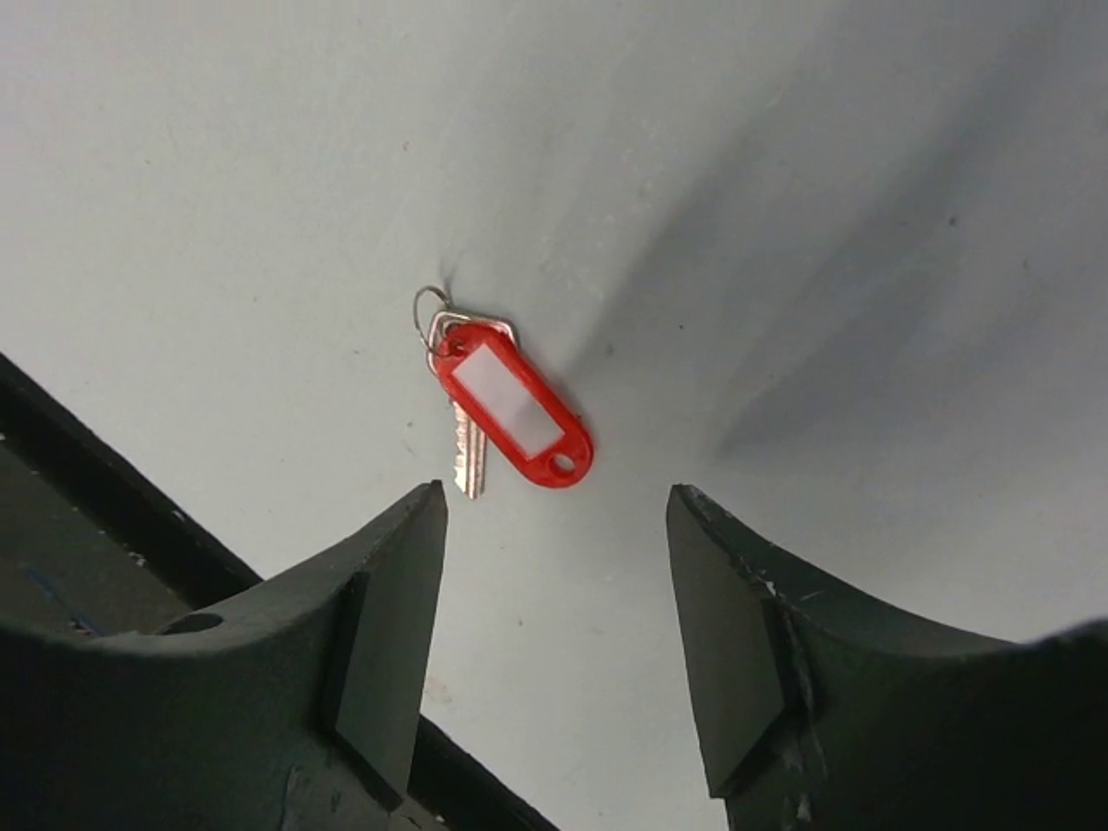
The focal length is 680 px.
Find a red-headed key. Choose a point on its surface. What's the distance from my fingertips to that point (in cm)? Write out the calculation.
Where the fingertips would meet: at (556, 496), depth ≈ 14.9 cm
Red-headed key: at (482, 371), depth ≈ 16.8 cm
Forward = object depth - fingertip depth = 16.8 - 14.9 = 1.9 cm
Right of the fingertips ≈ -1.9 cm
Down from the fingertips ≈ -2.9 cm
Distance = sqrt(forward^2 + right^2 + down^2) = sqrt(1.9^2 + (-1.9)^2 + (-2.9)^2) = 4.0 cm
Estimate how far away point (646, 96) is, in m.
0.13
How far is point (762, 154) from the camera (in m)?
0.13
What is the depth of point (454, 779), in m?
0.25
